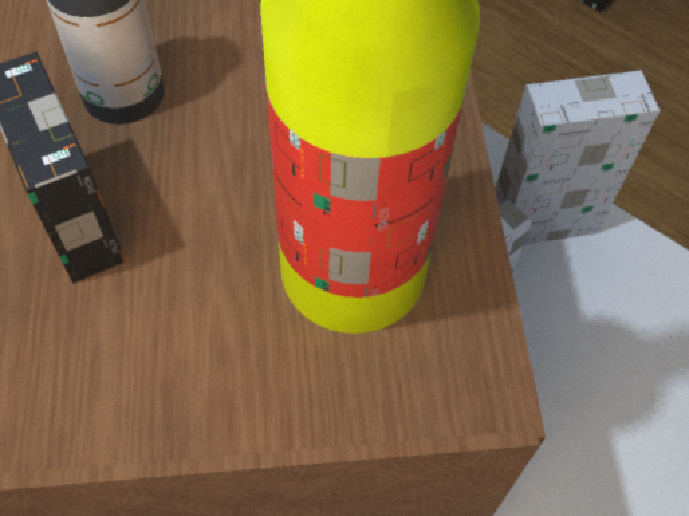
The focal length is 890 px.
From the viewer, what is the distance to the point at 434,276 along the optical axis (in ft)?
1.532

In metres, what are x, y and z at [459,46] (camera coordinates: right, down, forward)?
(0.038, -0.070, 0.293)

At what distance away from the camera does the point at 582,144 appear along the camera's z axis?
2.227 feet

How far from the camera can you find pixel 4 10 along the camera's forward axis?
55.2cm

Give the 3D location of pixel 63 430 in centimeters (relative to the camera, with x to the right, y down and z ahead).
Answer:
(-13.1, 8.0, 42.3)

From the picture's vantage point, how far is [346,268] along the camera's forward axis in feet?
1.286

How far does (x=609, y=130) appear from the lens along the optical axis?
66.9 centimetres

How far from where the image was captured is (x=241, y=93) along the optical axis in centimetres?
52.4

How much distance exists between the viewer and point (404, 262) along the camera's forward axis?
0.398m

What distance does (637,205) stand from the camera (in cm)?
181.8
